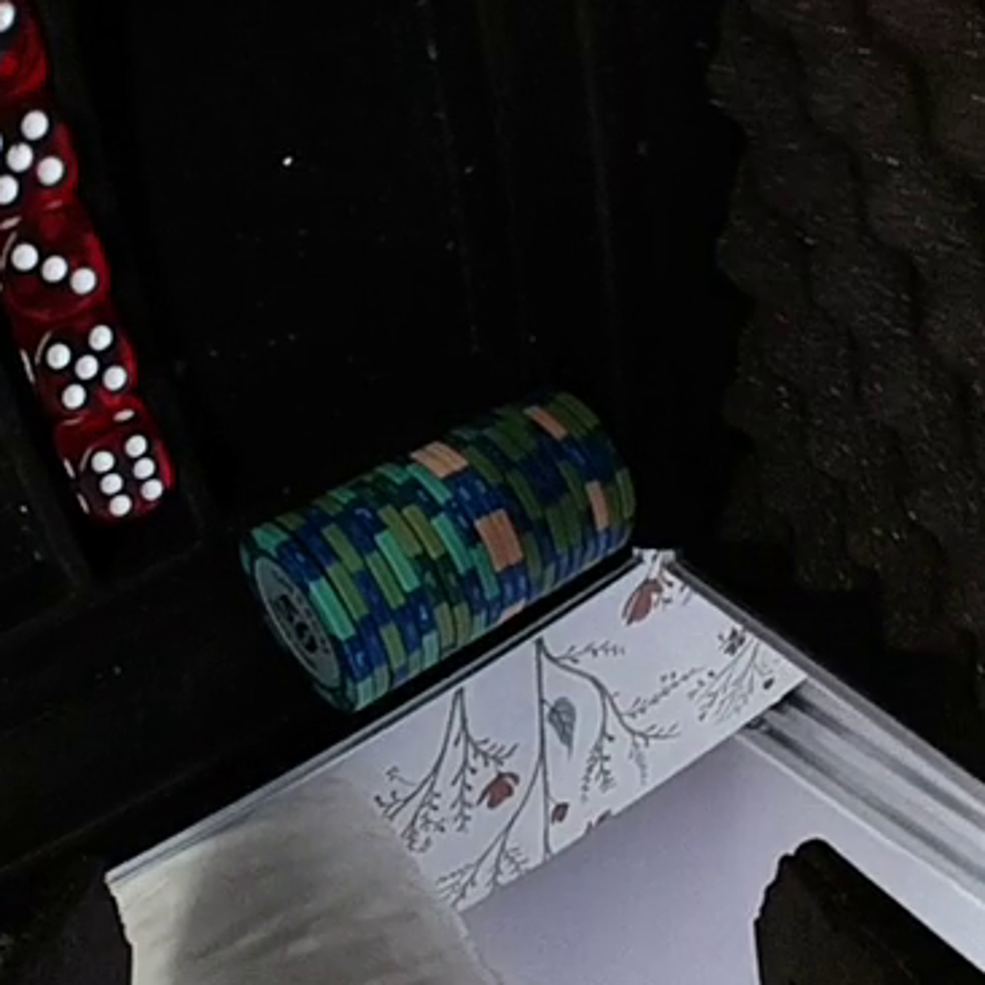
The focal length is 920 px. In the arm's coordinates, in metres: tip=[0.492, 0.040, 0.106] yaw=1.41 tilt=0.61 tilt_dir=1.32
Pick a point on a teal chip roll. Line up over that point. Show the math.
Teal chip roll: pixel (442, 544)
Spot straight below the gripper: (164, 557)
Gap right in the picture ≈ 0.042 m
Gap up in the picture ≈ -0.001 m
Picture right, in the arm's axes = (cos(yaw), sin(yaw)) = (cos(1.41), sin(1.41)) = (0.160, 0.987)
Picture up, in the arm's axes = (-sin(yaw), cos(yaw)) = (-0.987, 0.160)
Move = gap right × picture right + gap up × picture up = 0.042 × (0.160, 0.987) + (-0.001) × (-0.987, 0.160) = (0.008, 0.041) m
Goal = tip + move = (0.492, 0.040) + (0.008, 0.041) = (0.500, 0.081) m
Distance to move = √(0.008² + 0.041²) = 0.042 m
Lined up to begin with (within 0.02 m)? 0.042 ≥ 0.02, so no
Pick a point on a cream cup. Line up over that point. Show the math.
Cream cup: pixel (308, 956)
Spot straight below the gripper: (164, 557)
Gap right in the picture ≈ -0.006 m, after correcting for the viewing angle (in raw pixels, the point is right of the landing spot)
Gap up in the picture ≈ -0.056 m
Picture right, in the arm's axes = (cos(yaw), sin(yaw)) = (cos(1.41), sin(1.41)) = (0.160, 0.987)
Picture up, in the arm's axes = (-sin(yaw), cos(yaw)) = (-0.987, 0.160)
Move = gap right × picture right + gap up × picture up = -0.006 × (0.160, 0.987) + (-0.056) × (-0.987, 0.160) = (0.054, -0.015) m
Goal = tip + move = (0.492, 0.040) + (0.054, -0.015) = (0.546, 0.025) m
Distance to move = √(0.054² + (-0.015)²) = 0.056 m
Lined up to begin with (within 0.02 m)? 0.056 ≥ 0.02, so no
